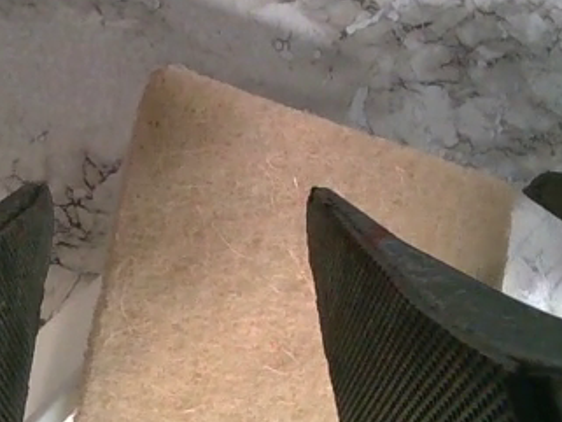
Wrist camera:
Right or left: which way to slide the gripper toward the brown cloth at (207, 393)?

Right

